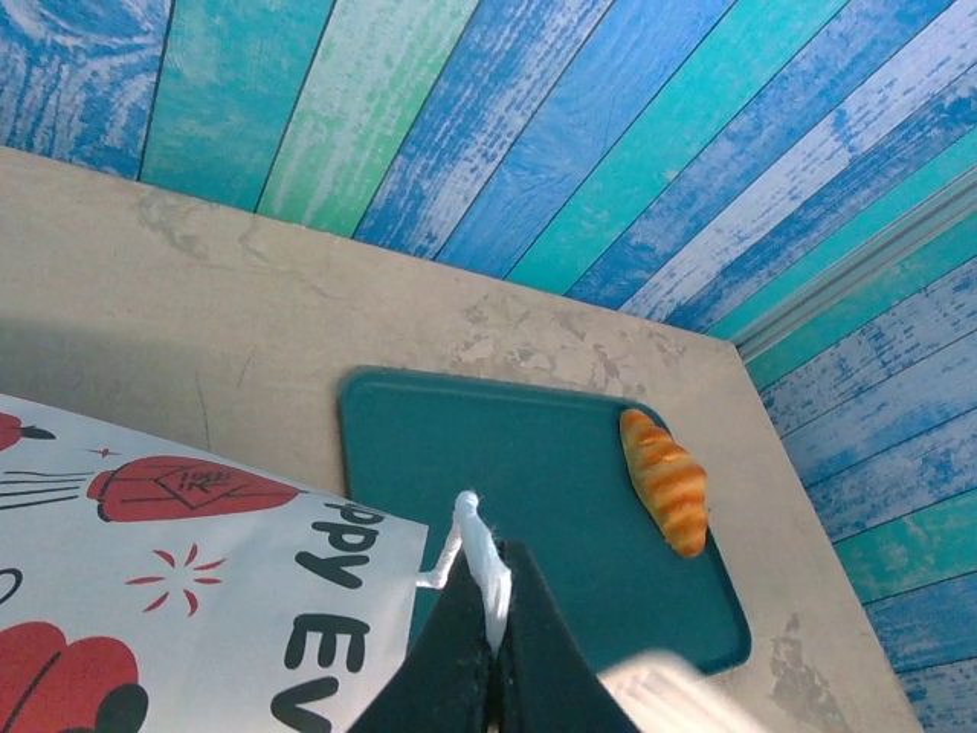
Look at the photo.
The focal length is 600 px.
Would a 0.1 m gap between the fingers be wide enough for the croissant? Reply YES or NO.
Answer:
YES
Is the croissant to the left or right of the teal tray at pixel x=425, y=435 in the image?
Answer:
right
